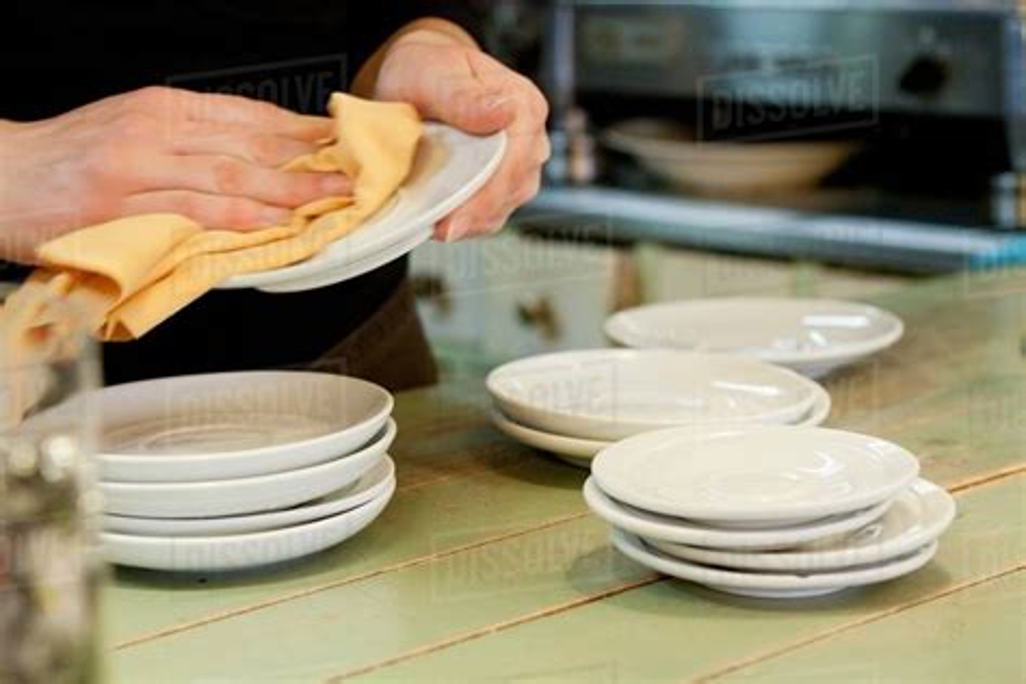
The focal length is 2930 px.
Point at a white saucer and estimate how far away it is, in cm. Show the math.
Location: (643, 392)
Edges: (492, 392), (812, 392)
Size in pixels = 812 − 492 = 320 px
Real size ≈ 15.7 cm
Depth = focal length × real size ÷ size in pixels = 2930 × 15.7 ÷ 320 = 143.8 cm
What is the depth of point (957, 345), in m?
1.61
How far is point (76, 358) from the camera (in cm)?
104.0
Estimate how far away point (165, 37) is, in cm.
165.1
